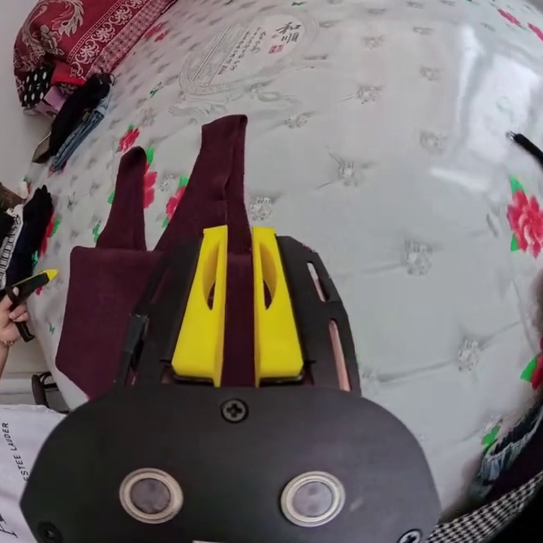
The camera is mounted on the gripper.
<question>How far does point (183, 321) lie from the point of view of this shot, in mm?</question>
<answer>71 millimetres.</answer>
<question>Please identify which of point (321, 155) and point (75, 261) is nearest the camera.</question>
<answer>Point (321, 155).</answer>
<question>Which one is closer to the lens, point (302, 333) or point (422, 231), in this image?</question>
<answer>Point (302, 333).</answer>
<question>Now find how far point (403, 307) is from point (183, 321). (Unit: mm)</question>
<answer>219 millimetres.</answer>
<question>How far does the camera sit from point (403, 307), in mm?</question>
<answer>216 millimetres.</answer>
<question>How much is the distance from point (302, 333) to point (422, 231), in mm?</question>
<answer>215 millimetres.</answer>
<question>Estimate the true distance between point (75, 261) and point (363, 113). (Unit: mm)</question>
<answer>588 millimetres.</answer>
